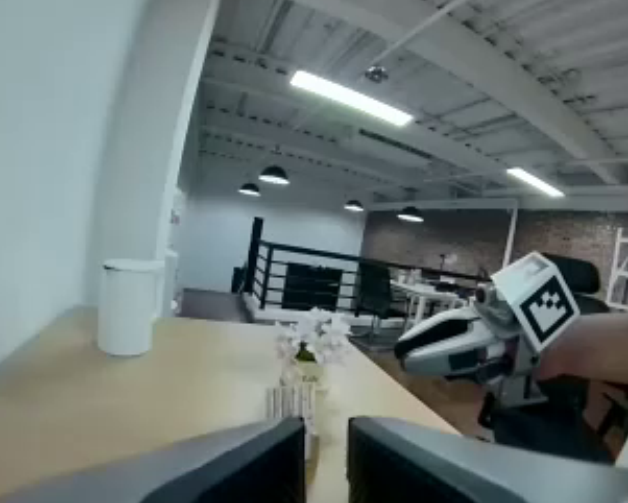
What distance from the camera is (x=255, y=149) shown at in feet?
14.406

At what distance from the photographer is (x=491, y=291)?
32.8 cm

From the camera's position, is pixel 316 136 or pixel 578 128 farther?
pixel 316 136

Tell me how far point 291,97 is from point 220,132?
1277 mm

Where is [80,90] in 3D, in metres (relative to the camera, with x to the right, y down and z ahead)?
(-0.656, -0.454, 0.714)

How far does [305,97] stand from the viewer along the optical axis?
11.227 feet

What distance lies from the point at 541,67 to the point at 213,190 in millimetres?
4025

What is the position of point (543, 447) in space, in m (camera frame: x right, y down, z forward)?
(0.862, 0.736, 0.917)

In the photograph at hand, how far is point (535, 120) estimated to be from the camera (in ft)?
8.019

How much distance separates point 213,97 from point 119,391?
413.7 cm

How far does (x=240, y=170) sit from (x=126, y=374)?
400.6cm

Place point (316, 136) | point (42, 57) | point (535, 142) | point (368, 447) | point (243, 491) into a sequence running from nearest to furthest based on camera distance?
point (243, 491) < point (368, 447) < point (42, 57) < point (535, 142) < point (316, 136)

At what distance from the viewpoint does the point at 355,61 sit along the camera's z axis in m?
2.798

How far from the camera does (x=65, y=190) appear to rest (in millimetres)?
764

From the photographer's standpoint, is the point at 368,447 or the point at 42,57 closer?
the point at 368,447

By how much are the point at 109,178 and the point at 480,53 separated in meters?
2.609

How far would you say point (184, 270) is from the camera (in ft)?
13.820

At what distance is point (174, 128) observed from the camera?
1261 millimetres

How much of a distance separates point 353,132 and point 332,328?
3.878 m

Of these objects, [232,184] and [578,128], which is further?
[232,184]

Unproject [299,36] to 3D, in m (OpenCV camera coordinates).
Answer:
(-0.130, -1.943, 2.533)

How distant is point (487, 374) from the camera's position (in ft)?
1.036

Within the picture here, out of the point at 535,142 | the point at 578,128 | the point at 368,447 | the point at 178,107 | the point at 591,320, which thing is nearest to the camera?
the point at 368,447
